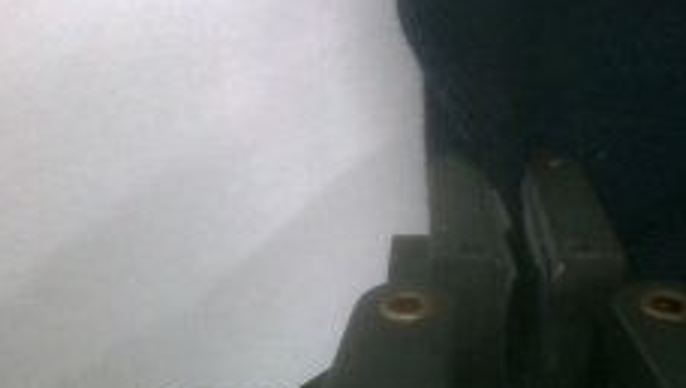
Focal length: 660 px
Input: How far from the surface at <121, 371> is the surface at <257, 187>?
Output: ~1.6 inches
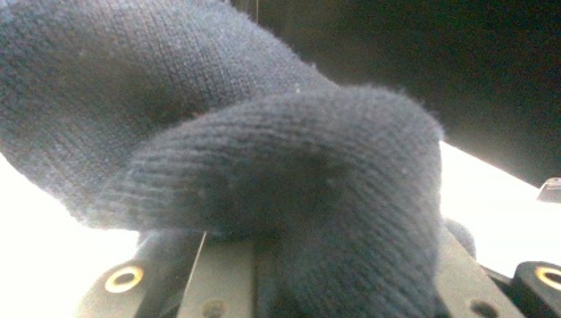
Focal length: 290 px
Input: How far from the surface at <21, 217> is the surface at <334, 150>?
Output: ~10.7 inches
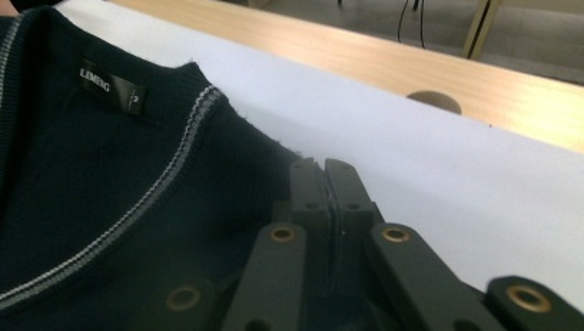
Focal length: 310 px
Input: How far from the surface at <378, 151> is the surface at <322, 272>?
Output: ~6.1 inches
